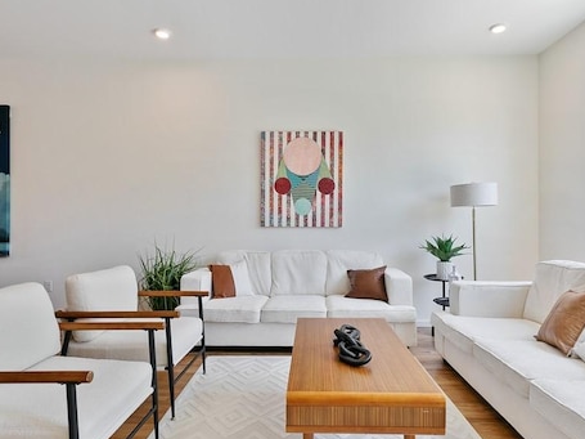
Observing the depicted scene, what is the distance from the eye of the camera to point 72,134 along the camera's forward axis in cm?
412

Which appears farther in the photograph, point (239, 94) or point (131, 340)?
point (239, 94)

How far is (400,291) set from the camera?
3.16m

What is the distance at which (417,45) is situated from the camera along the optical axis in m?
3.69

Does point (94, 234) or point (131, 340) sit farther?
point (94, 234)

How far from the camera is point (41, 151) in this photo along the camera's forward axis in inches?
162

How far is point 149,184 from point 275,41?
6.55ft

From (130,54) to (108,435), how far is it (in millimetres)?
3710

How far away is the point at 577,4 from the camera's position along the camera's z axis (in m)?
2.94

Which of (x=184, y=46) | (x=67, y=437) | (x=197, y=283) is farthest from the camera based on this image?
(x=184, y=46)

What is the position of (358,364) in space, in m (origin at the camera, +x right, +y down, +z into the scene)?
(0.30, 0.66, 1.67)

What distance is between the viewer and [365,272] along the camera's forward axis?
11.4ft

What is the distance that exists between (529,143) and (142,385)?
4230mm

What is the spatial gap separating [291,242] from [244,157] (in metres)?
1.06

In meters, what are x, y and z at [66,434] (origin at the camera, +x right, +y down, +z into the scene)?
(-0.78, 0.74, 1.27)

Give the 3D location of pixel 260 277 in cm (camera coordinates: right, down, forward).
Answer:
(-32, 59, 375)

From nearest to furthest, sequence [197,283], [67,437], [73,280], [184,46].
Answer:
[67,437] < [73,280] < [197,283] < [184,46]

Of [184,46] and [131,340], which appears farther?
[184,46]

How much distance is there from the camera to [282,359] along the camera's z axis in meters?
3.04

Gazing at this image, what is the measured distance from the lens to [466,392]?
2.45 meters

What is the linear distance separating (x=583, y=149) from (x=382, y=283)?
2146 millimetres

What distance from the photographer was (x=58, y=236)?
13.5 feet

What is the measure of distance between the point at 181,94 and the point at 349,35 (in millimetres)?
1871
